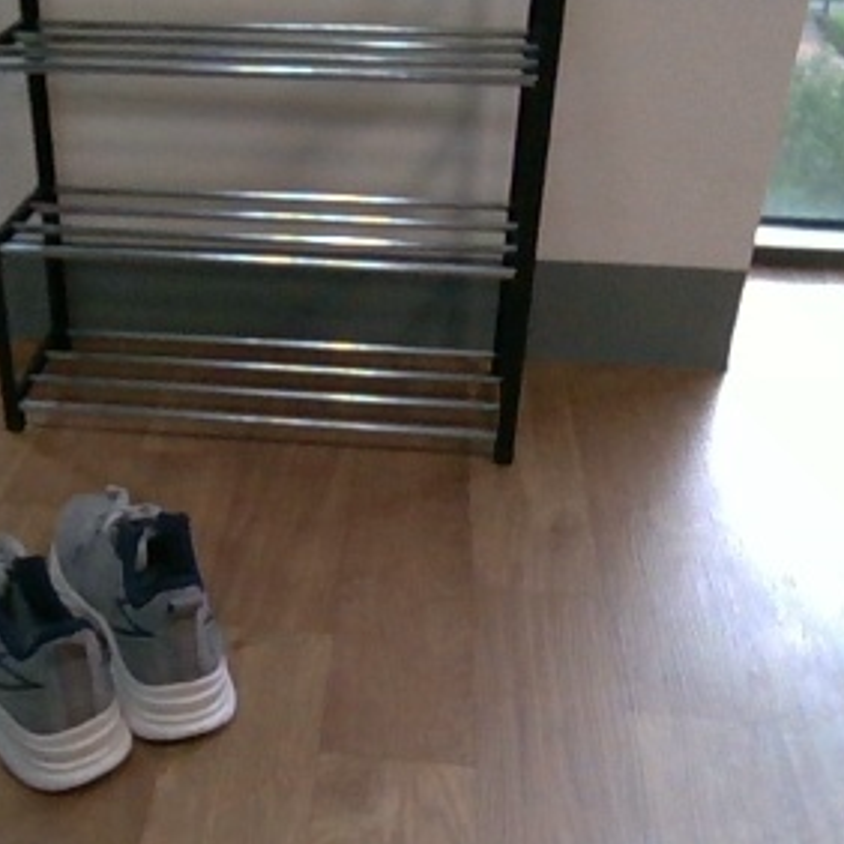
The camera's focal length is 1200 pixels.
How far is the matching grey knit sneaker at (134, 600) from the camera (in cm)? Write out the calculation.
True span ≈ 17.2 cm
Endpoints: (104, 495), (174, 736)
Span in the image = √((174 - 104)² + (736 - 495)²) = 251 px
Distance from the camera = focal length × true span / span in the image = 1200 × 17.2 / 251 = 82.2 cm
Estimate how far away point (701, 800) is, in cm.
76.9
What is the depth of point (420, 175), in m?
1.122
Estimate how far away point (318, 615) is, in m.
0.934
